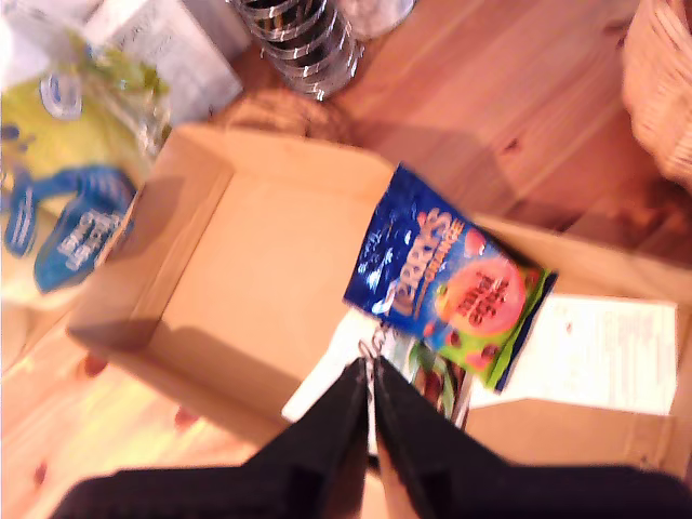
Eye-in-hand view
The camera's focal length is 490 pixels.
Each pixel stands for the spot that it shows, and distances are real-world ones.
Distance (the spot at pixel (347, 25), the spot at pixel (333, 194)): 202 millimetres
lens-to-spot at pixel (67, 475) distance: 475 millimetres
range the spot at pixel (177, 295) to the spot at pixel (67, 475): 213 millimetres
the spot at pixel (333, 194) or the spot at pixel (18, 309) nearer camera: The spot at pixel (333, 194)
the spot at pixel (177, 295) distance from viewpoint: 445 millimetres
the spot at pixel (303, 428) distance from viewpoint: 92 millimetres
the spot at pixel (347, 25) observed depth: 506 millimetres
camera depth of the spot at pixel (594, 214): 403 millimetres
